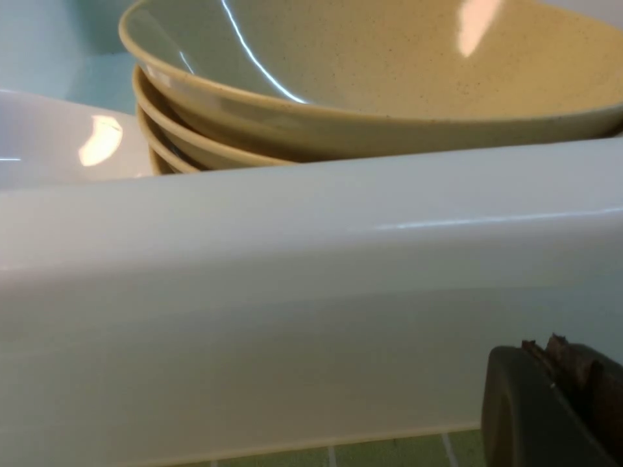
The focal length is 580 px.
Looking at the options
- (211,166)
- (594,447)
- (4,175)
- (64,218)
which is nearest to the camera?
(594,447)

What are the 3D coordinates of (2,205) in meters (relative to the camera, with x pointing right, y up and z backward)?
(-0.071, 0.007, -0.137)

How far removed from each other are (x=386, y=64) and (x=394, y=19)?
26mm

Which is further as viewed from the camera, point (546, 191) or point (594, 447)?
point (546, 191)

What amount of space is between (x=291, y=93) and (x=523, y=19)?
0.436 ft

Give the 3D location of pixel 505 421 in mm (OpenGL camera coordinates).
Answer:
(33, -32, -100)

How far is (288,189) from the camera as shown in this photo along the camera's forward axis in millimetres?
140

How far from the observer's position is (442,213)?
14.0cm

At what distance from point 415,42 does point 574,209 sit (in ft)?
0.755

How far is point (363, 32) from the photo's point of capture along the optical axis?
0.348 meters

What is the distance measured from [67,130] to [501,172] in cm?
25.2

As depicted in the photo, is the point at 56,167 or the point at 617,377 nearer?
the point at 617,377

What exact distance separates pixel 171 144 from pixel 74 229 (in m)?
0.096

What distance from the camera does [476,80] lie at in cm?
32.8

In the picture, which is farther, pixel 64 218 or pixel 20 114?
pixel 20 114

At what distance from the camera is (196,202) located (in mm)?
138

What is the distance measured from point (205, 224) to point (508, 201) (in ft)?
0.238

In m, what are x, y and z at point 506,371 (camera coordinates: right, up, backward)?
(0.034, -0.024, -0.103)

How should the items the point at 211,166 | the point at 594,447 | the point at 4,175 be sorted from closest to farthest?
the point at 594,447, the point at 211,166, the point at 4,175

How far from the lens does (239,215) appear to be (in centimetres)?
13.6

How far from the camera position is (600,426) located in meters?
0.090

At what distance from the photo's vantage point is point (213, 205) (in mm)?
137

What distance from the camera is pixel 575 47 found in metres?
0.284
